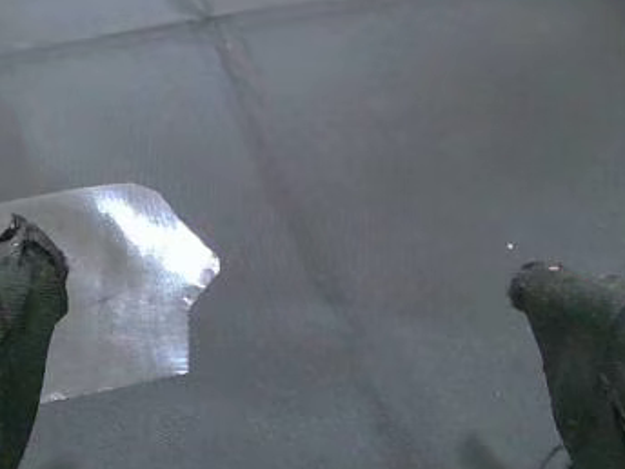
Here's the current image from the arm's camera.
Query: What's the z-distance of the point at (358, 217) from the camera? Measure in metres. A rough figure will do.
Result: 0.21 metres, roughly.
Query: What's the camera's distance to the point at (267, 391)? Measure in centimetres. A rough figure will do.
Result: It's 17 centimetres away.
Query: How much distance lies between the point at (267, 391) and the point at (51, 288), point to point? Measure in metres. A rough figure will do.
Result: Just about 0.09 metres.
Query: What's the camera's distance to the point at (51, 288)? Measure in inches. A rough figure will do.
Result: The camera is 4 inches from the point at (51, 288).
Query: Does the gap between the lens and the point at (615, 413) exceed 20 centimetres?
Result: no
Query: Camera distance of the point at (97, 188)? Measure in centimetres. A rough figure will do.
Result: 21 centimetres or so.
